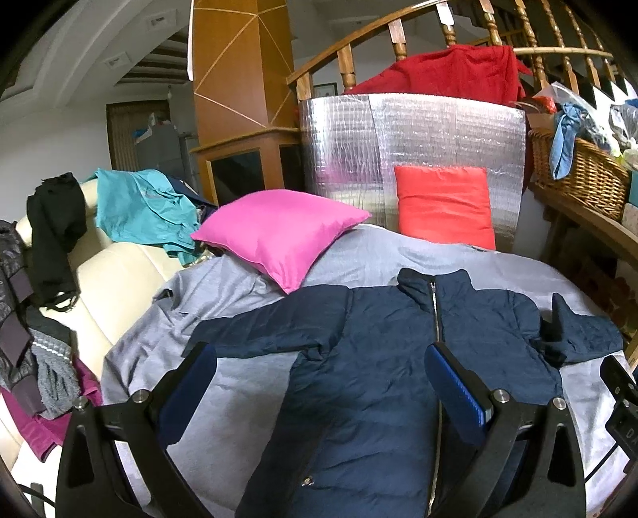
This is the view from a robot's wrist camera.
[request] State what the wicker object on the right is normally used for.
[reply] It is a basket used for holding or carrying things.
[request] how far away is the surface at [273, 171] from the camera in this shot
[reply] Depth: 90.3 cm.
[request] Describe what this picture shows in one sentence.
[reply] A robot's gripper jaws reach toward a dark blue zip-up jacket spread over a grey cloth, with pink and red cushions behind it, piles of clothes to the left and a wooden railing and wicker basket in the background.
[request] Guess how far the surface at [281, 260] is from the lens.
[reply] The depth is 54.8 cm.
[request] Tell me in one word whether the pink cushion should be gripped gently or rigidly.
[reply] Gently
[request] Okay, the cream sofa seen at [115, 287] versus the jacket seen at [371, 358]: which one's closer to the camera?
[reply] The jacket is closest.
